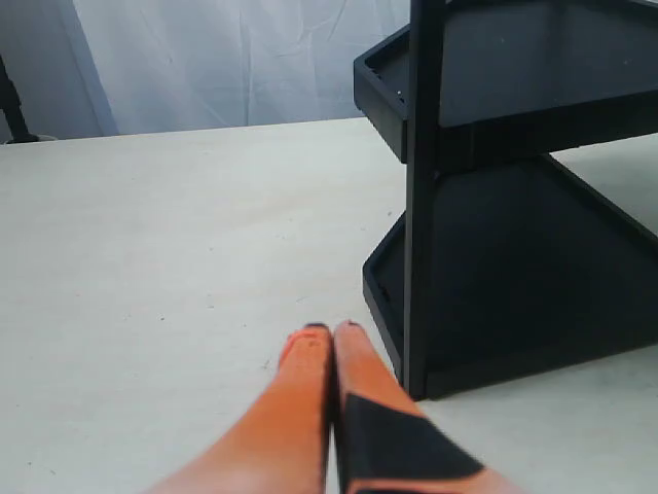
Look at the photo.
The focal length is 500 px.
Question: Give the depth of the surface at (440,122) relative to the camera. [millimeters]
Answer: ~239 millimeters.

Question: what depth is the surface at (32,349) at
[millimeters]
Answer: ~378 millimeters.

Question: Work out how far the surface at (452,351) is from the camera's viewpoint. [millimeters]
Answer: ~321 millimeters.

